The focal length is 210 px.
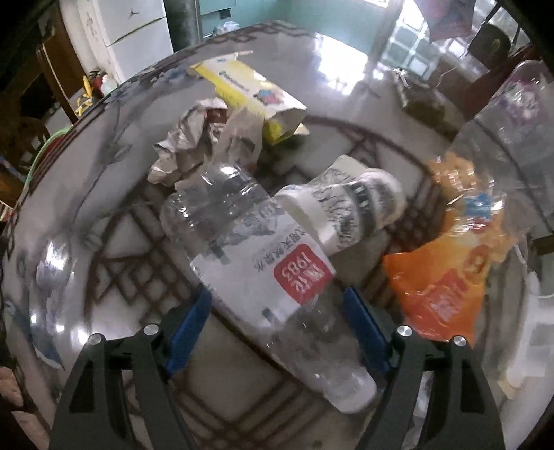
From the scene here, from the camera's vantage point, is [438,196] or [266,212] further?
[438,196]

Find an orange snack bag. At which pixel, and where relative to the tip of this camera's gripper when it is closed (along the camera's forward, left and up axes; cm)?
(440, 298), offset (-2.1, -11.0, -0.8)

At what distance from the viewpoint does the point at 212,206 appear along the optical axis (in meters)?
0.093

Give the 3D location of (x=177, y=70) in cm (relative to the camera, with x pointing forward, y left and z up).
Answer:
(21.2, 14.3, 23.1)

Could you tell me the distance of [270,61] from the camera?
0.750 ft

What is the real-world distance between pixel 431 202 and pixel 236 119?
19.9cm

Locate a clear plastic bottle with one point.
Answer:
(263,270)

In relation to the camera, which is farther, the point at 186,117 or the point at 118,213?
the point at 118,213

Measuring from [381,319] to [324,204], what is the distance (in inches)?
2.56

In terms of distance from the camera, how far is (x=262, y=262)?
3.56 inches

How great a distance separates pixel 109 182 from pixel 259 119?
0.155 m

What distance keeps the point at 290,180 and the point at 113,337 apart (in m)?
0.192

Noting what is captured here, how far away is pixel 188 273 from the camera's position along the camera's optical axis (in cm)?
13.6

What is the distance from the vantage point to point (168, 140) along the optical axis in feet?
0.362

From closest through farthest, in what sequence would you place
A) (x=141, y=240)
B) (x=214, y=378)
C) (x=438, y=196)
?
(x=214, y=378) < (x=141, y=240) < (x=438, y=196)

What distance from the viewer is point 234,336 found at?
0.415 ft

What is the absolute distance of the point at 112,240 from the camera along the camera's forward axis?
0.447ft

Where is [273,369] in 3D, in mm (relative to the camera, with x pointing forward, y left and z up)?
(121, 3, -92)

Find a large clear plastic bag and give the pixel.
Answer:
[512, 121]

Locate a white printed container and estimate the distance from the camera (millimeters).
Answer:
(357, 208), 114 millimeters

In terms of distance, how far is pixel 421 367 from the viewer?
0.159ft

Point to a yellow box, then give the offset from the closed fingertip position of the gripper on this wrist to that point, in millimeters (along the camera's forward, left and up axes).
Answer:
(249, 93), offset (-1, 21, 136)
